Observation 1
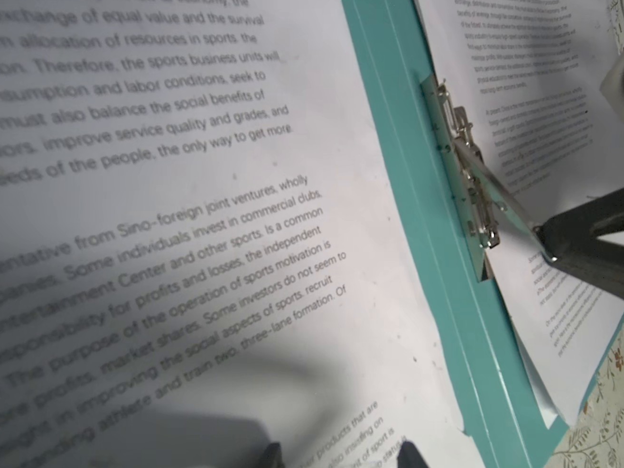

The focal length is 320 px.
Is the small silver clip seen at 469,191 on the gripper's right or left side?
Right.
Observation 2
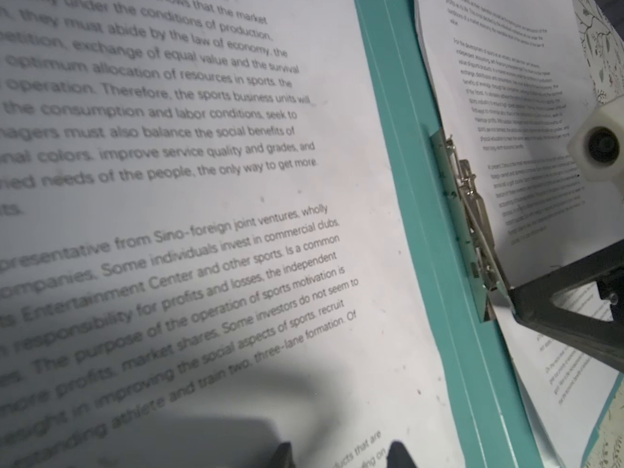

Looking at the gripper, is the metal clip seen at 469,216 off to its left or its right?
Right.
